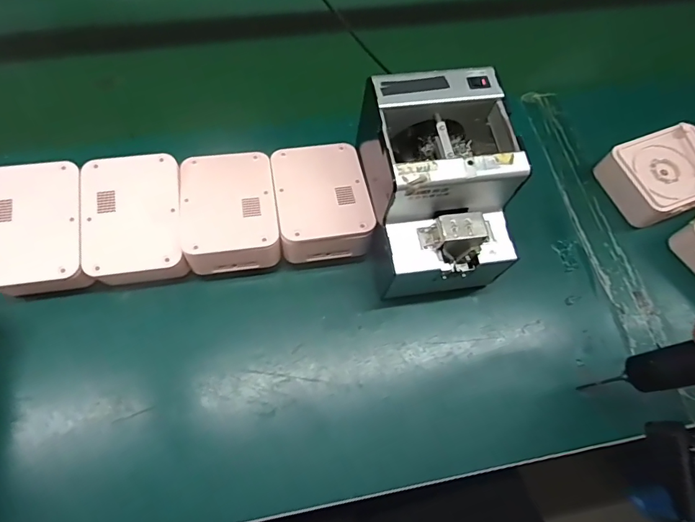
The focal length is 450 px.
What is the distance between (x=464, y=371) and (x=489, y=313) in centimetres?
7.2

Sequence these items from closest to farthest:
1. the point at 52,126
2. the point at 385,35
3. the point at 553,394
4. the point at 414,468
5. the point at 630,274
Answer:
1. the point at 414,468
2. the point at 553,394
3. the point at 630,274
4. the point at 52,126
5. the point at 385,35

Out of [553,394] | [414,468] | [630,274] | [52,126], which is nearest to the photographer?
[414,468]

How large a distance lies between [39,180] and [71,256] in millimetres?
89

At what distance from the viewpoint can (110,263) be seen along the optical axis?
1.424ft

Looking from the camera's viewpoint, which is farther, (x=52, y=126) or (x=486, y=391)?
(x=52, y=126)

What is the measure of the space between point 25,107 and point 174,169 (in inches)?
16.22

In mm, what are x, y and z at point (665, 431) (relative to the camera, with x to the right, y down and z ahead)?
(258, 138, 371)

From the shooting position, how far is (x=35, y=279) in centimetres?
42.0

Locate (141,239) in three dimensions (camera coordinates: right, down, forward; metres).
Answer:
(-0.209, -0.021, 0.443)

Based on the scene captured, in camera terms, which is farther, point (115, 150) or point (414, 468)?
point (115, 150)

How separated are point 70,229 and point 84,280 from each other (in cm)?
5.3

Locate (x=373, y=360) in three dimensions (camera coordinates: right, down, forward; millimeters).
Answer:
(26, 104, 464)

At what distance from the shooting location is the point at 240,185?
0.48 meters

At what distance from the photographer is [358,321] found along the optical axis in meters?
0.48

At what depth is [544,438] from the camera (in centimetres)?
45.1

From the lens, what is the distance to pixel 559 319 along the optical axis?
0.50 m

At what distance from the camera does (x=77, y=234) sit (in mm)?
437

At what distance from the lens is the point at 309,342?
47.2cm

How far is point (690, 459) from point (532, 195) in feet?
1.02

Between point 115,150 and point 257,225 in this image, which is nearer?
point 257,225

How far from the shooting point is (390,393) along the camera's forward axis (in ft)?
1.49

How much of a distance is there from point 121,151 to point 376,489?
2.317 ft
